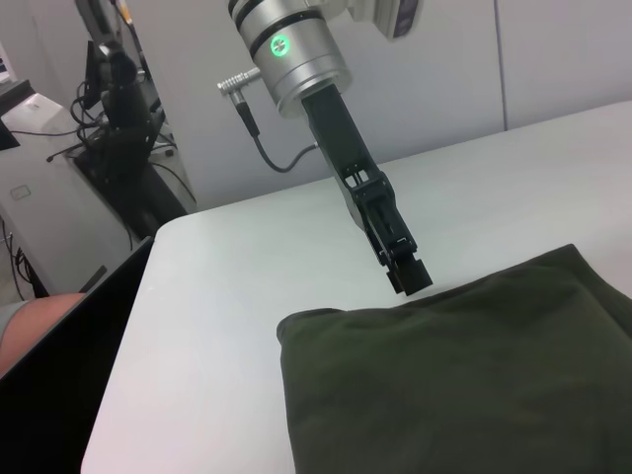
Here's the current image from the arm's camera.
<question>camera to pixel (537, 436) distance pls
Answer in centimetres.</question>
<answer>Looks like 30.5 centimetres.</answer>
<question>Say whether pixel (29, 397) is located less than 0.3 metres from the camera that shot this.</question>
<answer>no</answer>
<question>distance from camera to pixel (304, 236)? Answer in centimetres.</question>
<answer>Around 59.0 centimetres.</answer>
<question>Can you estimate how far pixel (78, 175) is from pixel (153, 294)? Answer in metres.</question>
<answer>It's about 1.136 metres.</answer>
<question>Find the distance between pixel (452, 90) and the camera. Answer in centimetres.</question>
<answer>It's about 71.2 centimetres away.</answer>
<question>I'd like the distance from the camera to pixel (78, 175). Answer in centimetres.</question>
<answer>Its depth is about 155.9 centimetres.</answer>
